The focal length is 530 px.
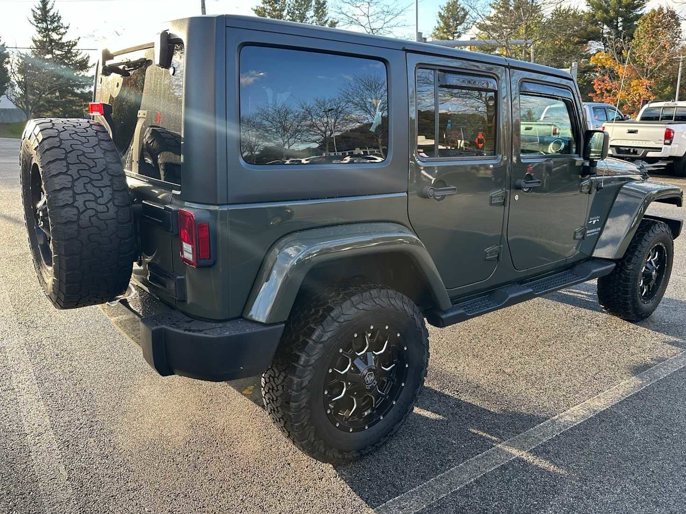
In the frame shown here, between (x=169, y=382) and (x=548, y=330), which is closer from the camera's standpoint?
(x=169, y=382)

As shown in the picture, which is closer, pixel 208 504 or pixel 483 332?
pixel 208 504

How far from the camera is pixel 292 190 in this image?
2.37 meters

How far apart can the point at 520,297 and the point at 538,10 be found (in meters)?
17.5

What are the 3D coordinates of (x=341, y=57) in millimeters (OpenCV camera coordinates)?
(-9, -953, 2525)

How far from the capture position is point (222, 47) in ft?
7.05

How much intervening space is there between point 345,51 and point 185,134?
87 cm

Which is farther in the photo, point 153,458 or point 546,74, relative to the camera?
point 546,74

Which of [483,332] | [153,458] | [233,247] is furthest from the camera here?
[483,332]

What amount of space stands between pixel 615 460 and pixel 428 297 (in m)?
1.24

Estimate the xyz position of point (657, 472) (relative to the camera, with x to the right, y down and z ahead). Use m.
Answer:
(1.51, 1.04, 2.56)

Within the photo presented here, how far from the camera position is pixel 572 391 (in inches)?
131

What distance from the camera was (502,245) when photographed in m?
3.42

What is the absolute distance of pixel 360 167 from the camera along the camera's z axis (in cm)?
261

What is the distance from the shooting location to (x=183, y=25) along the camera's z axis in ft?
7.26

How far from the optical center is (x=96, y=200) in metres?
2.31

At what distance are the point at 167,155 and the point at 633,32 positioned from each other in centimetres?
5067

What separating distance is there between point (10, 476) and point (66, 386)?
0.84 m

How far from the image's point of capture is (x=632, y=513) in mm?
2292

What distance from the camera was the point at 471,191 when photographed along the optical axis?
10.2ft

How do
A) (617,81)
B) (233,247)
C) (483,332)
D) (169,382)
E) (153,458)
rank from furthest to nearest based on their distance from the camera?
(617,81) → (483,332) → (169,382) → (153,458) → (233,247)

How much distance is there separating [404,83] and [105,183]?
5.04 ft

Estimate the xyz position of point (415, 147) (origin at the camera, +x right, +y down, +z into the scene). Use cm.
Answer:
(39, -58, 283)
